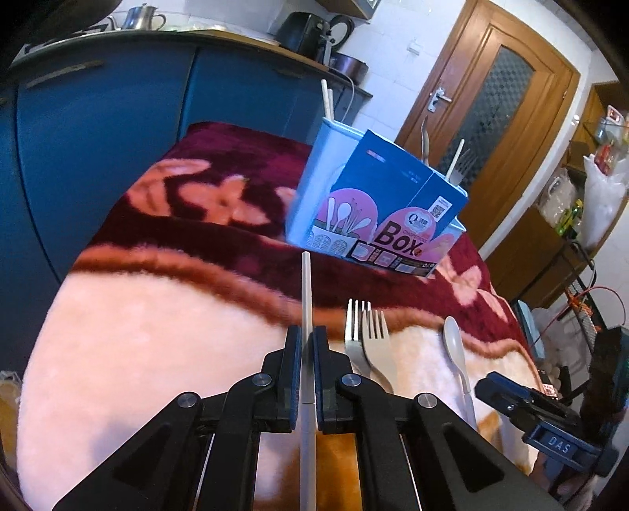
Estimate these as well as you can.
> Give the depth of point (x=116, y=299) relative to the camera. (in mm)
122 mm.
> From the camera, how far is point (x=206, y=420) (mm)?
61 mm.
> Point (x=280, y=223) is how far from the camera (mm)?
254 mm, roughly.
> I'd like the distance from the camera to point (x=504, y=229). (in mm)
Looks like 1157 mm.
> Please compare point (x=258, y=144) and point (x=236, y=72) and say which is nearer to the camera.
Should be point (x=258, y=144).
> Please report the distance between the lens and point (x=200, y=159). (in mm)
Maybe 270 mm.
